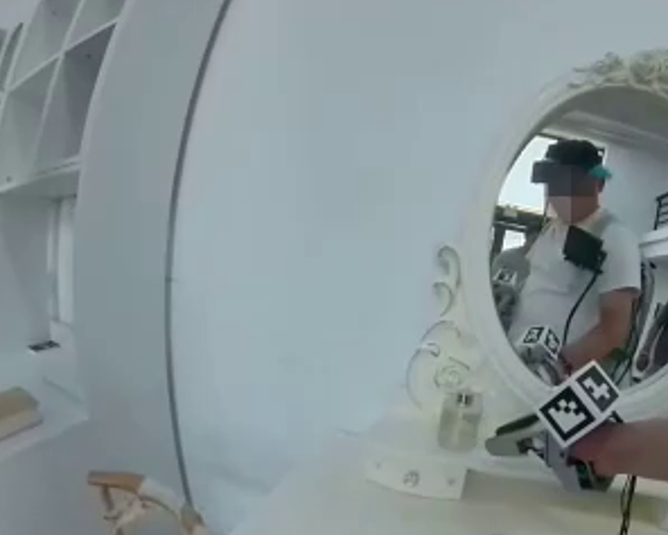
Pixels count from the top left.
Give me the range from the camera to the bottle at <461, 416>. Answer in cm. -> Looks like 57.3 centimetres.
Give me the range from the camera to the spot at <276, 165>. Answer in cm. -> Looks like 86.3 centimetres.
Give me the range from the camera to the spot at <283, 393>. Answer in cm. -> Looks like 83.2 centimetres.
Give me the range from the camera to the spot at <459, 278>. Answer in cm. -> Looks like 61.2 centimetres.
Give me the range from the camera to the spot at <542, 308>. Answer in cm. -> Looks like 57.4 centimetres.
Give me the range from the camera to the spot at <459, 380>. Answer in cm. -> Looks like 58.4 centimetres.
